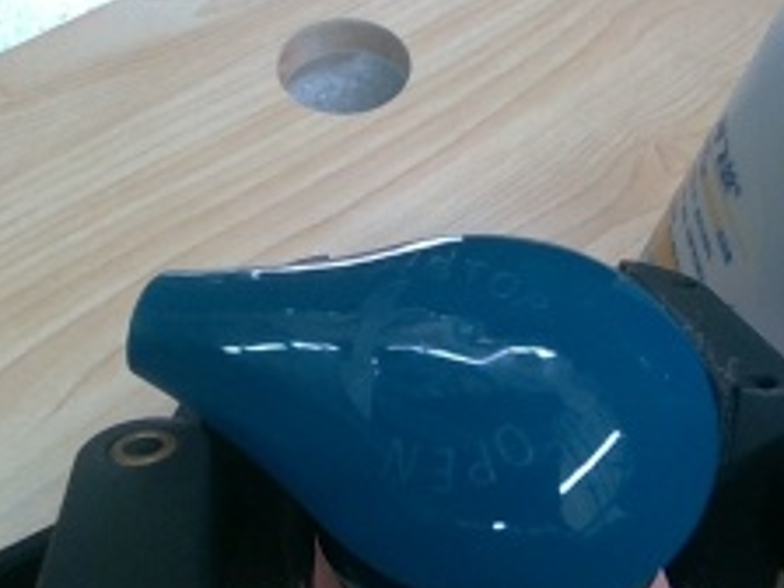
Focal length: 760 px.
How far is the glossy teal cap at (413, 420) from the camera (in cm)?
7.6
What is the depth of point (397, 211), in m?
0.254
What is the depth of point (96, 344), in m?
0.227
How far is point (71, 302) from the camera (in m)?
0.234
